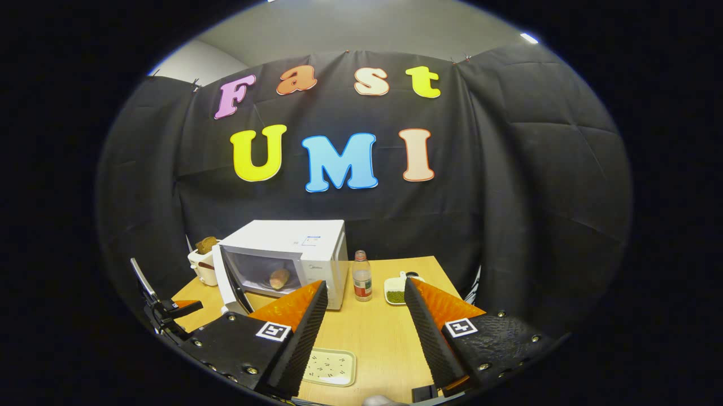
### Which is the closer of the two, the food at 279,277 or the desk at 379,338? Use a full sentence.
In the depth comparison of the food at 279,277 and the desk at 379,338, the closer one is the desk.

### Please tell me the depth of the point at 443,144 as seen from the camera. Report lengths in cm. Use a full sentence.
The range from the camera to the point at 443,144 is 80.6 centimeters.

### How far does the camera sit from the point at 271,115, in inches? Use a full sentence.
The distance from the camera to the point at 271,115 is 29.4 inches.

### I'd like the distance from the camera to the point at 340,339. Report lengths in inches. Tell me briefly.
The point at 340,339 is at a depth of 14.2 inches.

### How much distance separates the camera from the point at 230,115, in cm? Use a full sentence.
The distance between the lens and the point at 230,115 is 70.0 centimeters.

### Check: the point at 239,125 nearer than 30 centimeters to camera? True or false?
false

